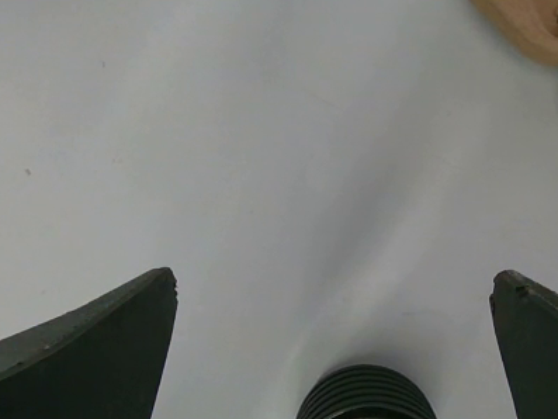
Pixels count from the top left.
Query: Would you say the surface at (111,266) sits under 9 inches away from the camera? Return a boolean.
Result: false
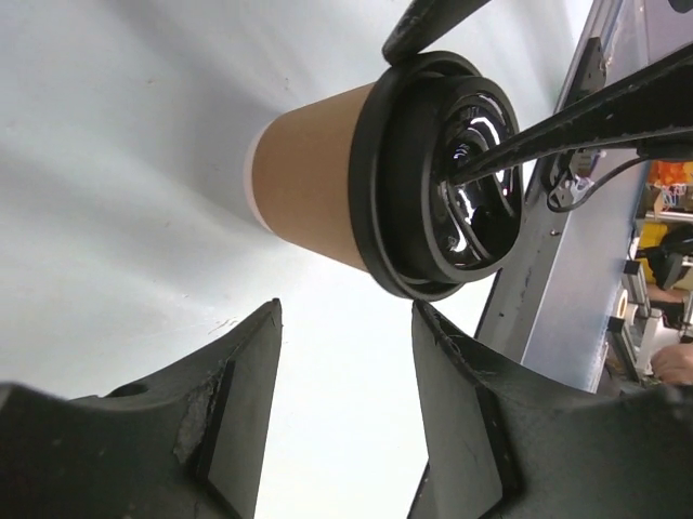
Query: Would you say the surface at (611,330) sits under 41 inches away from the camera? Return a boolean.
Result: true
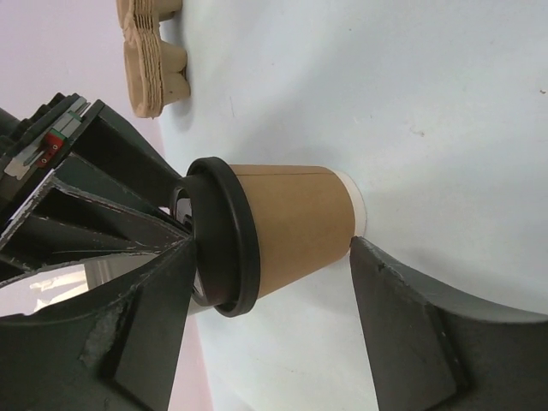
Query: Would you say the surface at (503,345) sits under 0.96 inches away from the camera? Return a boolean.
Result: false
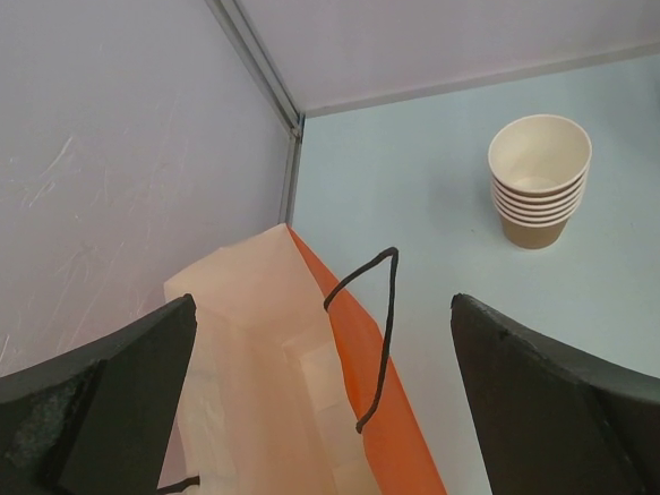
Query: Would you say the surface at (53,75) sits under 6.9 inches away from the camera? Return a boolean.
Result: false
